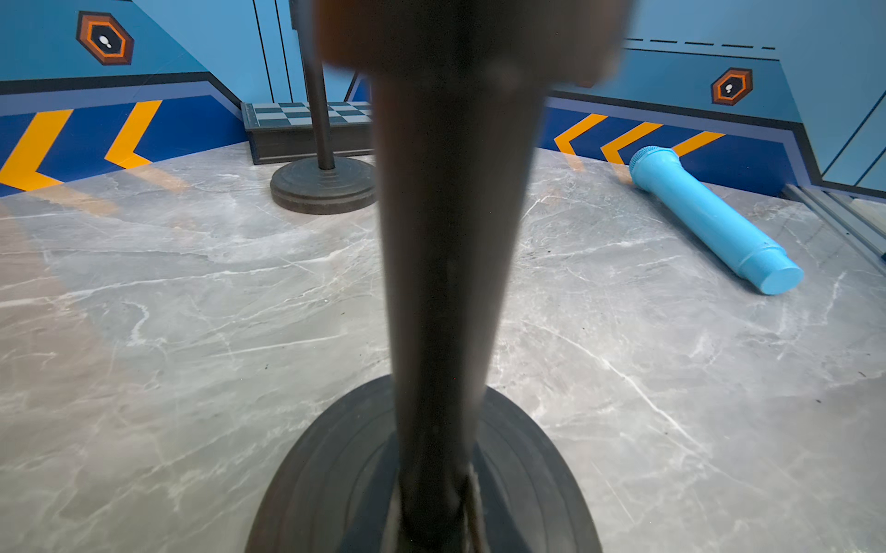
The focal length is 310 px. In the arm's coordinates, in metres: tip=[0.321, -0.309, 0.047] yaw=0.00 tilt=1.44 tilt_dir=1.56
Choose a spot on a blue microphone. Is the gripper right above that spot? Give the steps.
Blue microphone: pixel (709, 215)
Spot straight below the gripper: (426, 505)
Offset right in the image ≈ 0.255 m
Offset up in the image ≈ 0.210 m
Image right, in the arm's axes = (cos(yaw), sin(yaw)) = (cos(0.00), sin(0.00)) = (1.000, 0.000)
Image up, in the arm's axes = (-sin(yaw), cos(yaw)) = (0.000, 1.000)
Move = offset right × image right + offset up × image up = 0.255 × (1.000, 0.000) + 0.210 × (0.000, 1.000) = (0.255, 0.210) m
New position = tip + move = (0.321, -0.309) + (0.255, 0.210) = (0.576, -0.099) m
Length of the move = √(0.255² + 0.210²) = 0.330 m
Lined up (within 0.02 m)? 0.330 ≥ 0.02, so no
